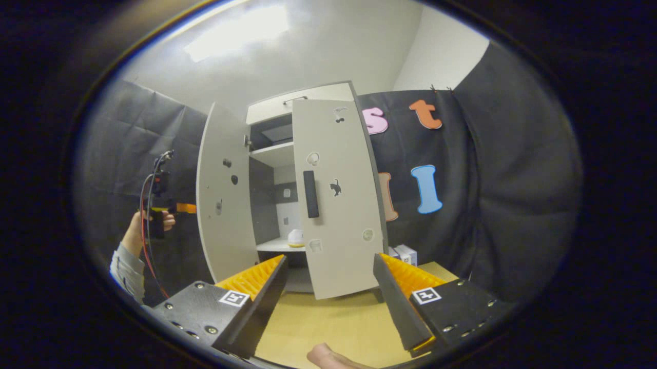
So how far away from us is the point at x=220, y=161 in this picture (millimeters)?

Somewhere near 458 mm.

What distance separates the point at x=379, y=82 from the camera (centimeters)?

Somewhere near 170.8 cm.

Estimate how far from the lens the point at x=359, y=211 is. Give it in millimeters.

That's 498 mm.

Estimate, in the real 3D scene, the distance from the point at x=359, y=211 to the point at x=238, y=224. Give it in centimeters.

Looks like 42.1 cm.

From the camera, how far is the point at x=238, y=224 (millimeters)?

Roughly 505 mm.

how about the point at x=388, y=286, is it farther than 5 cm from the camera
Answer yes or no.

yes

